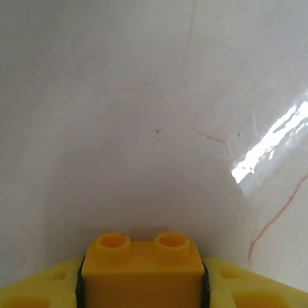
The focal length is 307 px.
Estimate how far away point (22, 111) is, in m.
0.08
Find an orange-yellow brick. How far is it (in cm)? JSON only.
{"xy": [141, 283], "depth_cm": 7.5}
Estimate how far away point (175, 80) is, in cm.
8.0
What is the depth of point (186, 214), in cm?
9.0
